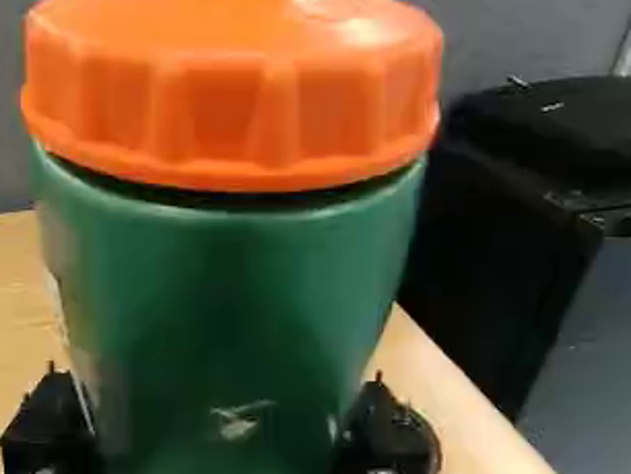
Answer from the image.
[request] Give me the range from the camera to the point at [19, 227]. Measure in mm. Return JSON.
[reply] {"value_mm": 607}
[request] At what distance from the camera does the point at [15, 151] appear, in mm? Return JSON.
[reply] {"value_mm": 639}
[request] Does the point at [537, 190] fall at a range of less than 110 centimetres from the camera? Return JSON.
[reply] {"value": true}
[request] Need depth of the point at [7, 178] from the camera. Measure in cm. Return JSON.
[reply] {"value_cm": 64.9}
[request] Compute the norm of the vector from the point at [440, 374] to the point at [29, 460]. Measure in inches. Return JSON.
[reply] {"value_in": 15.7}
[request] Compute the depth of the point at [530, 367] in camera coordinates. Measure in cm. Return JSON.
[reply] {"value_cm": 61.4}
